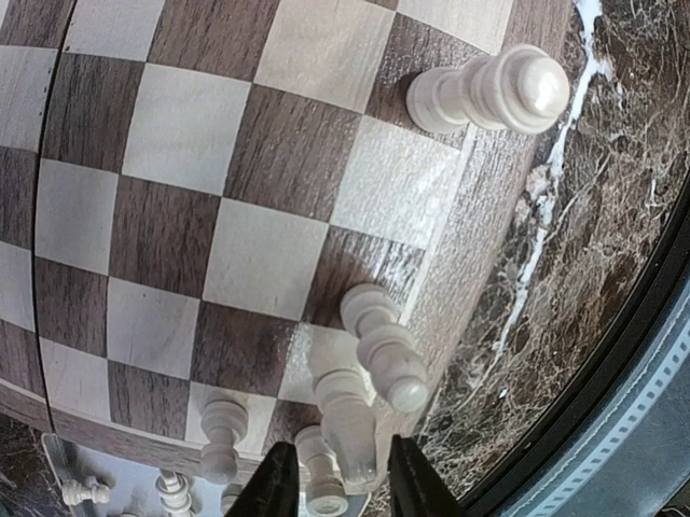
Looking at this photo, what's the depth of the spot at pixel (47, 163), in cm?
8.1 centimetres
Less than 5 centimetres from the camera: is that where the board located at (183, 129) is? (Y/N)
N
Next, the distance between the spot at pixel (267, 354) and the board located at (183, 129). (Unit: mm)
70 millimetres
